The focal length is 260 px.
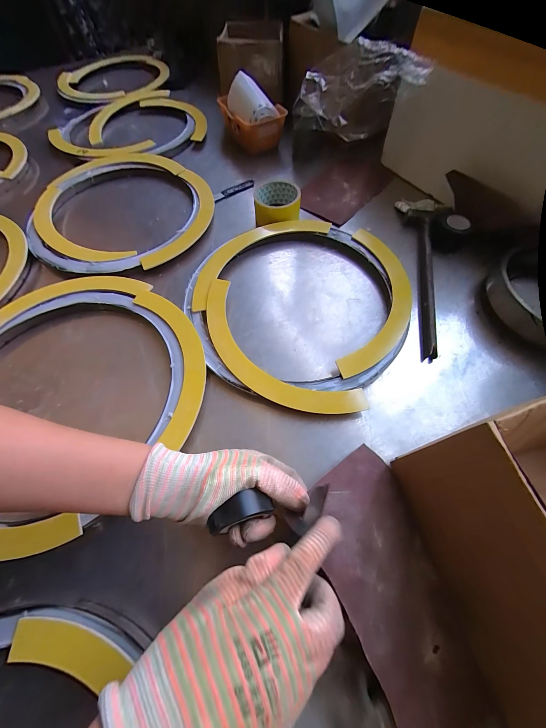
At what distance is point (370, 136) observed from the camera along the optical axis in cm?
54.9

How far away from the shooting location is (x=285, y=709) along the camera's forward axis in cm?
15.9

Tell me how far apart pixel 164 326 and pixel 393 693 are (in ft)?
1.435

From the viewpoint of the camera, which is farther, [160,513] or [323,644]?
[160,513]

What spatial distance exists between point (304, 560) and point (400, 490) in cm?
15.0

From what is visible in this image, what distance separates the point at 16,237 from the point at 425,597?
78.8cm

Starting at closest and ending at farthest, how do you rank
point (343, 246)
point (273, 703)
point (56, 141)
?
point (273, 703) < point (343, 246) < point (56, 141)

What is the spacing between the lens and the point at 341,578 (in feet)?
0.704

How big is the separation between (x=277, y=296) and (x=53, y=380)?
13.74 inches

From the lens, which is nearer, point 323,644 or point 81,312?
point 323,644

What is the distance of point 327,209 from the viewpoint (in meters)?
0.532

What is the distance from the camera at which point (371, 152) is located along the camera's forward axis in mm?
583

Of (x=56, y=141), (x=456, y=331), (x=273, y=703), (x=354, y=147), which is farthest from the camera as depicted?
(x=56, y=141)

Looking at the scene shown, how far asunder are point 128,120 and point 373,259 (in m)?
0.765

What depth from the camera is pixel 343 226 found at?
0.502 m

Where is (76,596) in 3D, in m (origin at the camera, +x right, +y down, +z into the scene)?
(-0.196, 0.232, 0.264)

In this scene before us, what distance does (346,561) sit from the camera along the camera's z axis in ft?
0.733

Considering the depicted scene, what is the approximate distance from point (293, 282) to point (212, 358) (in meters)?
0.193

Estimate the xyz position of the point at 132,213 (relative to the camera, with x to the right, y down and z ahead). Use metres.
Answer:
(-0.313, -0.334, 0.586)

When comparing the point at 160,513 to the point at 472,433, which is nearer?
the point at 472,433

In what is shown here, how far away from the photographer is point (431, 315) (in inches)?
15.28

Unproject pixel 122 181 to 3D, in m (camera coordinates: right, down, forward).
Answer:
(-0.329, -0.399, 0.578)

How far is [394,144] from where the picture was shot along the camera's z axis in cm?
55.8
